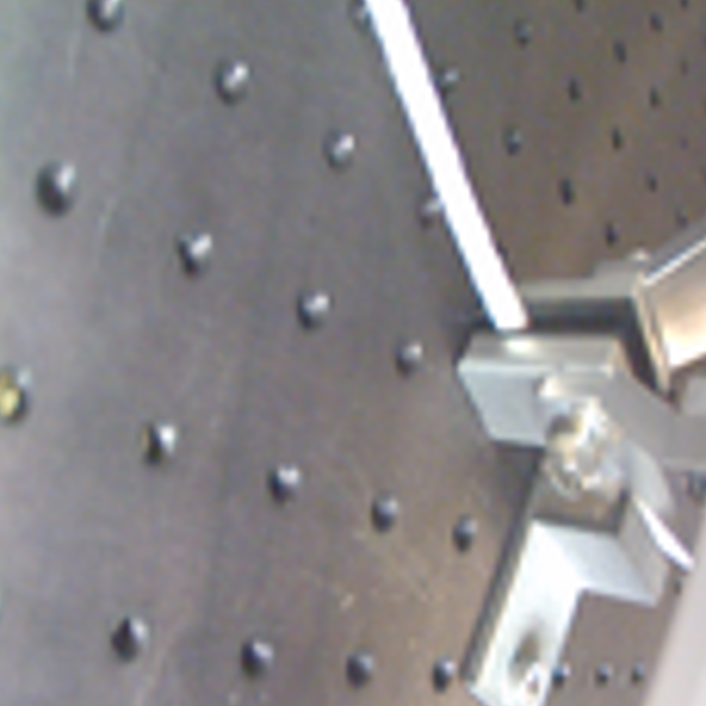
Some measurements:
The z-distance from the camera to the spot at <21, 9> is 9.0 cm.
In camera coordinates, the spot at <510, 374> has a depth of 12.9 cm.
Of the spot at <393, 102> and the spot at <77, 238>, the one nearer the lens is the spot at <77, 238>.
Looking at the spot at <399, 195> and the spot at <151, 71>, the camera sits closer to the spot at <151, 71>.
The camera is separated from the spot at <498, 640> by 14.9 cm.
